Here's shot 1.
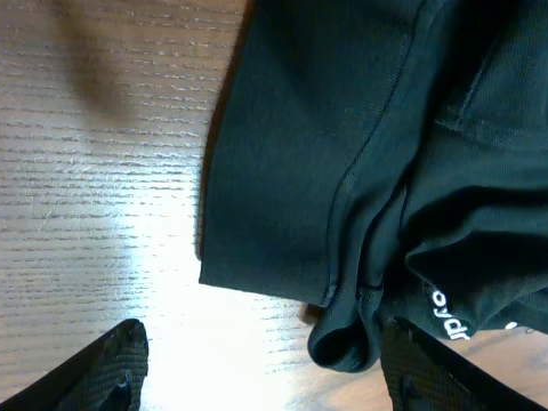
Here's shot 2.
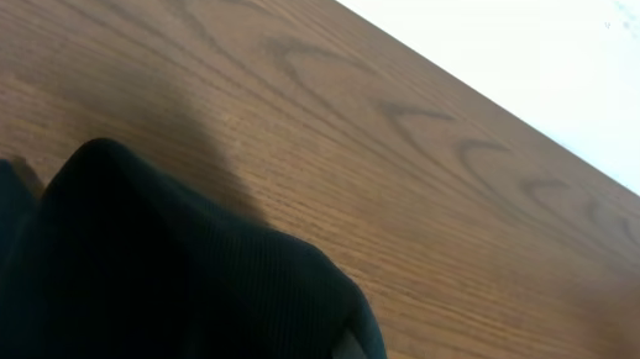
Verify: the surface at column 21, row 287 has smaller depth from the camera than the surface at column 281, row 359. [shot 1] yes
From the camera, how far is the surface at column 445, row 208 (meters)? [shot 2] approx. 0.351 m
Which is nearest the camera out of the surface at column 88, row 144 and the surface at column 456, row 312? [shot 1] the surface at column 88, row 144
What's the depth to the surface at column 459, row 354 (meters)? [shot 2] approx. 0.292 m
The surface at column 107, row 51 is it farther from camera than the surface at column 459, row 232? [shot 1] no
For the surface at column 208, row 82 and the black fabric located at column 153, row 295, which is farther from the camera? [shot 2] the surface at column 208, row 82
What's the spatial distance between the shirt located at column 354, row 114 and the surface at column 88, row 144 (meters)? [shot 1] approx. 0.097 m
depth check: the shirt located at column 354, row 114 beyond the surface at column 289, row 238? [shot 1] no
